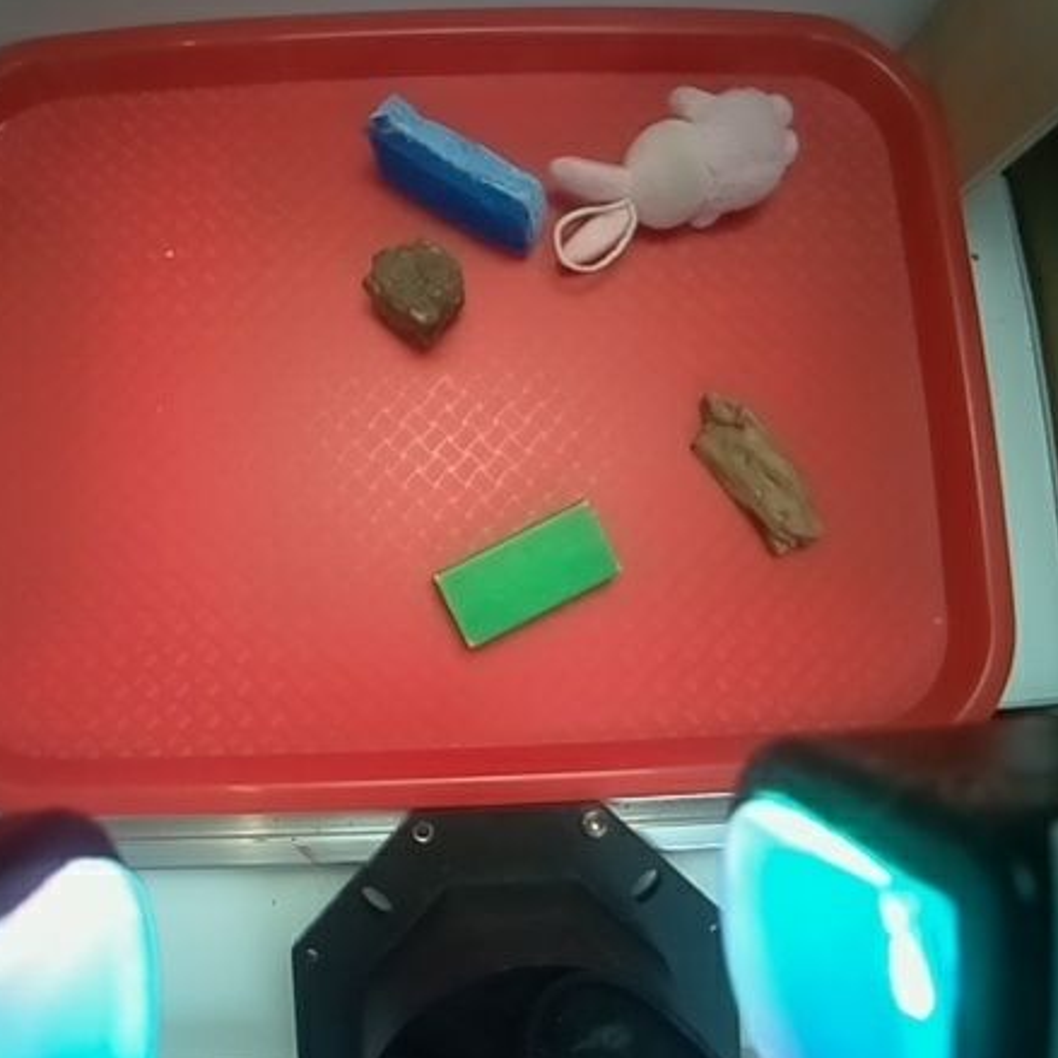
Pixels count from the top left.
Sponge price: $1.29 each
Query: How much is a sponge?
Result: $1.29
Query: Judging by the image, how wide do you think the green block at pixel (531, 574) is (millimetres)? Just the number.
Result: 30
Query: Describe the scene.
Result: A red tray with a textured surface holds a handful of small objects, including a plush toy, a blue piece, a green block and two brownish lumps. Black gripper parts lit with cyan show at the bottom of the view. A metal strip runs along the near side of the tray.
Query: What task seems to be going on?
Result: Picking up objects from a tray
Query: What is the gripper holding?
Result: The gripper isn't holding anything.
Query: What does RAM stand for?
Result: Random access memory
